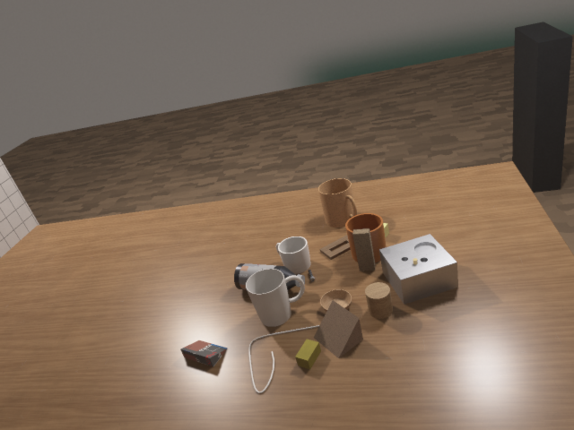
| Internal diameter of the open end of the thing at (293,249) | 73 mm |
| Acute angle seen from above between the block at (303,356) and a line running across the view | 60 deg |
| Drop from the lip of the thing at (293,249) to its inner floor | 68 mm |
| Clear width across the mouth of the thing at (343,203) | 95 mm |
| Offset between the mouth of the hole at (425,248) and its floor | 7 mm |
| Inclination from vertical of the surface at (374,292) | 90 deg |
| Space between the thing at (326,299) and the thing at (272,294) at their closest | 43 mm |
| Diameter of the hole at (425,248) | 50 mm |
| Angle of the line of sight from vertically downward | 61 deg |
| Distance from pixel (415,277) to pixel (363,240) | 165 mm |
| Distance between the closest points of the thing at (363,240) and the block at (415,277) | 22 mm |
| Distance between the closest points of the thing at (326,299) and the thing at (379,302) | 37 mm |
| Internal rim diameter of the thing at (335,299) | 70 mm |
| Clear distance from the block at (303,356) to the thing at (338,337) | 12 mm |
